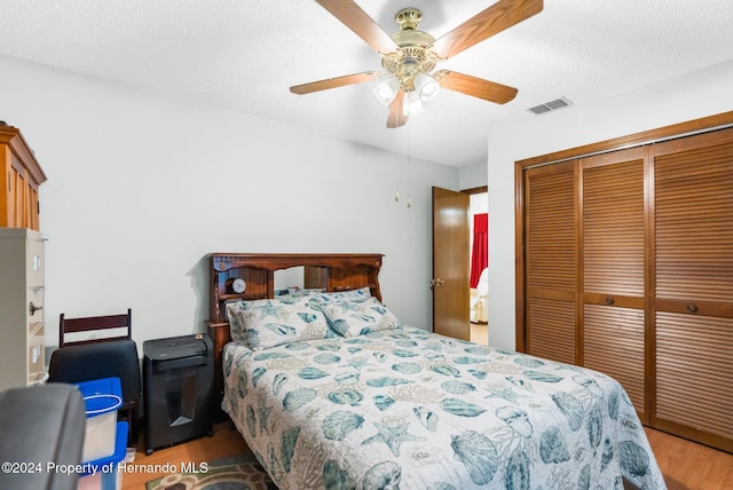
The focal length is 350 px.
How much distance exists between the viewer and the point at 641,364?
2.60m

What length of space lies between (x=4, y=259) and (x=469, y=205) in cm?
434

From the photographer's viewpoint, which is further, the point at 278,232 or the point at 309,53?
the point at 278,232

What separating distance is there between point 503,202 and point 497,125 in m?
0.73

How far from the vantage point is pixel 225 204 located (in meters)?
2.89

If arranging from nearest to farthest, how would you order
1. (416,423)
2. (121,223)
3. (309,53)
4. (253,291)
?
(416,423) → (309,53) → (121,223) → (253,291)

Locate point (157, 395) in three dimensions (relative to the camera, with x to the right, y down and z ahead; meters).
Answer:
(-1.33, 0.96, 2.24)

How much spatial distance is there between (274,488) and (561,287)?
2.65m

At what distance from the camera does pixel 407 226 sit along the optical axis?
412 centimetres

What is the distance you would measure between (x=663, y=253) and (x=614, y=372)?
97 cm

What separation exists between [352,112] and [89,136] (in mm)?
1867

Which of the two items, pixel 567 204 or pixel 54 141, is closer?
pixel 54 141

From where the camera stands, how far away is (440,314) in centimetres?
421

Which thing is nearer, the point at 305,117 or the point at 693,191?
the point at 693,191

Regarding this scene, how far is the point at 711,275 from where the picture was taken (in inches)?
90.9

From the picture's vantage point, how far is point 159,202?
2604 millimetres

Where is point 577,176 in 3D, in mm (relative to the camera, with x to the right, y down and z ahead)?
(1768, -570, 2949)

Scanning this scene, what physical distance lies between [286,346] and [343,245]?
1.37m

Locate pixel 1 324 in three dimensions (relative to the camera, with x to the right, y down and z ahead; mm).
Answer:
(-1183, 258, 1144)

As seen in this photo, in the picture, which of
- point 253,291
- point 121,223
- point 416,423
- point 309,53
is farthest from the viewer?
point 253,291

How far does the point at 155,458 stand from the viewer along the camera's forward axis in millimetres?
2170

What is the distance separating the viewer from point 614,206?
2752mm

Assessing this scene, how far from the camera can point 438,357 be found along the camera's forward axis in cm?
218
